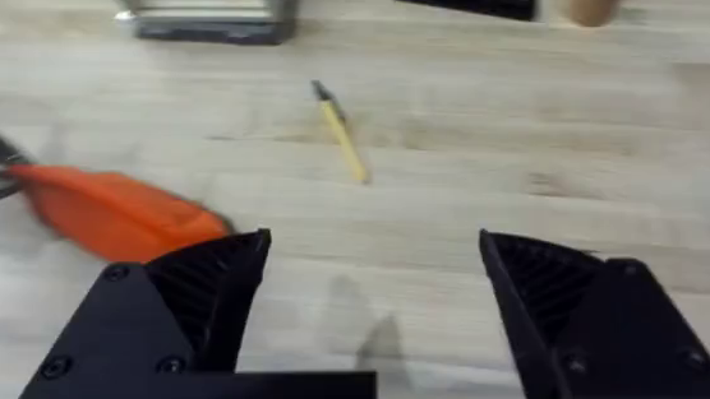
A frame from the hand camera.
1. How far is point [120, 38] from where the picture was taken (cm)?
62.7
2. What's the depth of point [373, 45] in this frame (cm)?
58.6
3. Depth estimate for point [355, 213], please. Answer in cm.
50.5
